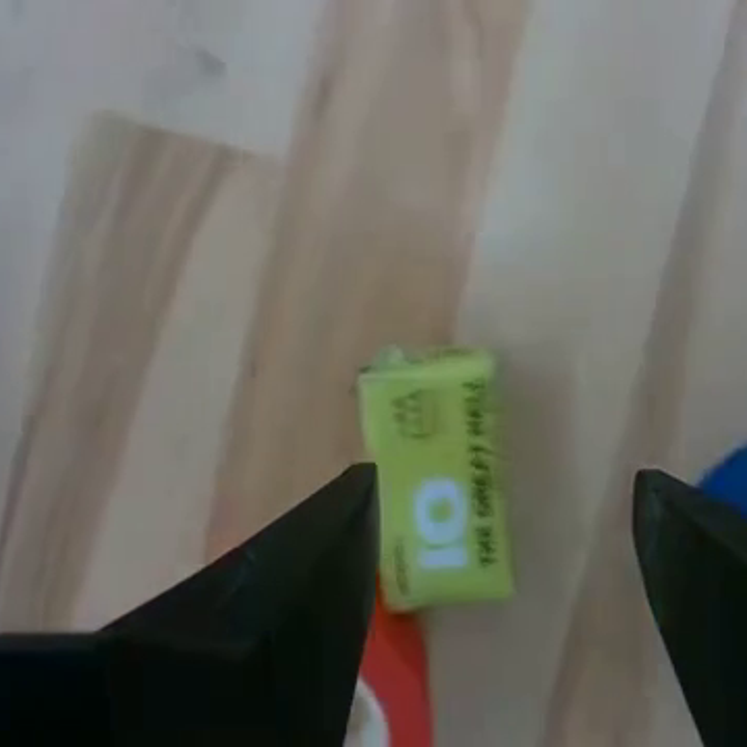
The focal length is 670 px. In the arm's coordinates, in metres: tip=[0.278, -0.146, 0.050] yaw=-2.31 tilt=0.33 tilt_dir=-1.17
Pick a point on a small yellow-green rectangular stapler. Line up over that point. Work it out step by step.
Small yellow-green rectangular stapler: at (440, 482)
Where the gripper would land: (474, 463)
Gap right in the picture ≈ -0.007 m
Gap up in the picture ≈ -0.004 m
Picture right, in the arm's axes = (cos(yaw), sin(yaw)) = (cos(-2.31), sin(-2.31)) = (-0.674, -0.739)
Picture up, in the arm's axes = (-sin(yaw), cos(yaw)) = (0.739, -0.674)
Move = gap right · picture right + gap up · picture up = -0.007 · (-0.674, -0.739) + (-0.004) · (0.739, -0.674) = (0.002, 0.008) m
Target = tip + move = (0.278, -0.146) + (0.002, 0.008) = (0.280, -0.138) m
Distance to move = √(0.002² + 0.008²) = 0.008 m
Lined up before moving (within 0.02 m)? 0.008 < 0.02, so yes
